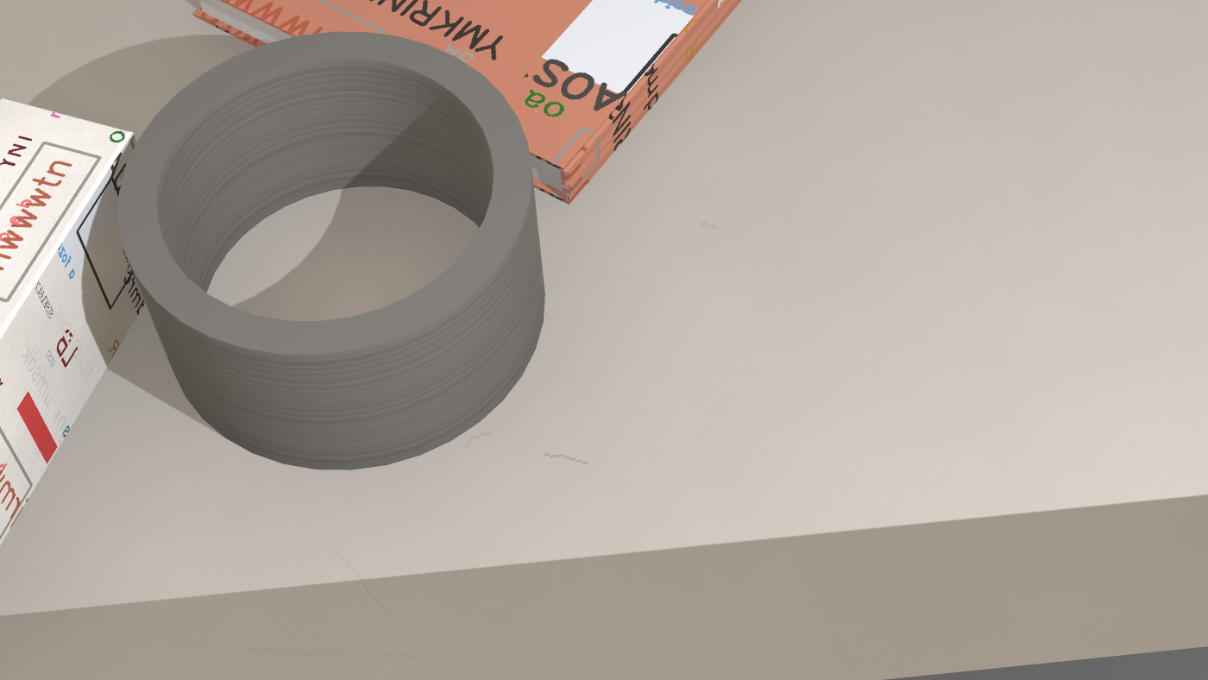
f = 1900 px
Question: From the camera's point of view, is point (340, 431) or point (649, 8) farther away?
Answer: point (649, 8)

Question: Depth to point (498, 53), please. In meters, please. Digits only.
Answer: 0.494

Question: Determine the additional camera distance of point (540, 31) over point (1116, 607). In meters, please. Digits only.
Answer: 0.084

